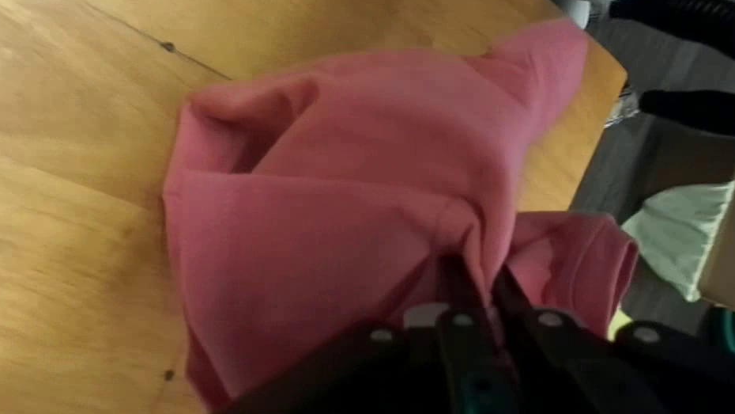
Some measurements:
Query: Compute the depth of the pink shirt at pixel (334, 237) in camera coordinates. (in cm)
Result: 16.5 cm.
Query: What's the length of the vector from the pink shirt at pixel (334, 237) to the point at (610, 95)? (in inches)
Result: 12.9 in.
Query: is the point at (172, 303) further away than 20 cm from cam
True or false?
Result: True.
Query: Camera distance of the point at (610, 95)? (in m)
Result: 0.420 m.
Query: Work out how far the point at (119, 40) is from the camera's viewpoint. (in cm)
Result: 26.5 cm.
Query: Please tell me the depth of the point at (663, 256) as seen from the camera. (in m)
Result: 1.621 m.
